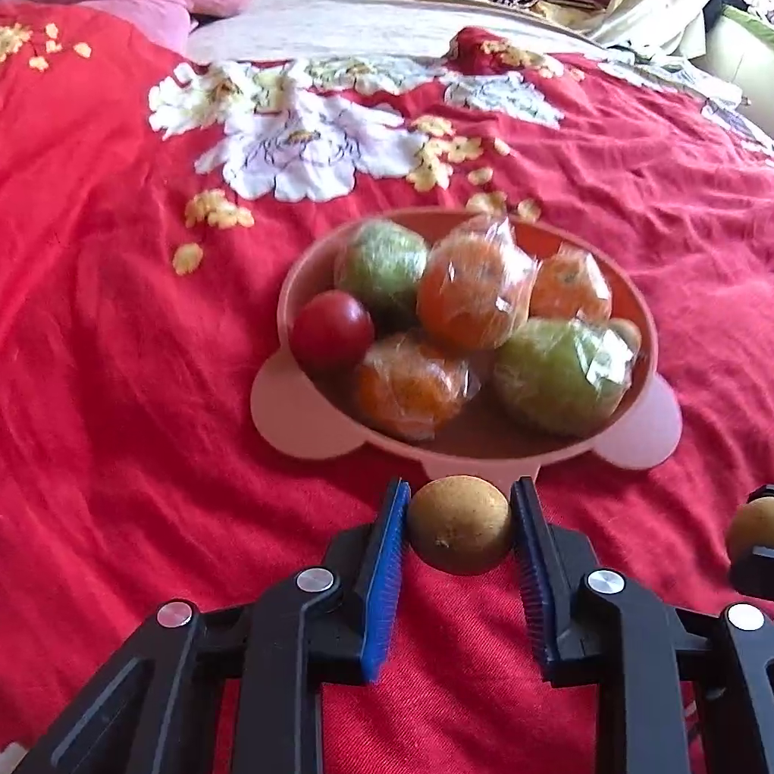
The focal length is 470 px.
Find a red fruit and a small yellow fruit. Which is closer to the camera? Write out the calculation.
Red fruit: at (333, 327), depth ≈ 15.8 cm
Small yellow fruit: at (459, 521), depth ≈ 10.6 cm
Compare the depths: 10.6 < 15.8
Closer to the camera: small yellow fruit
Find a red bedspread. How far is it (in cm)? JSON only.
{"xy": [60, 453], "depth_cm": 13.4}
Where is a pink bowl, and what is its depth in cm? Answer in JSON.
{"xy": [308, 419], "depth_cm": 14.9}
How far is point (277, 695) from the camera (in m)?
0.051
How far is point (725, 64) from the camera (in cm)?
131.3
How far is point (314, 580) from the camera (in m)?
0.079
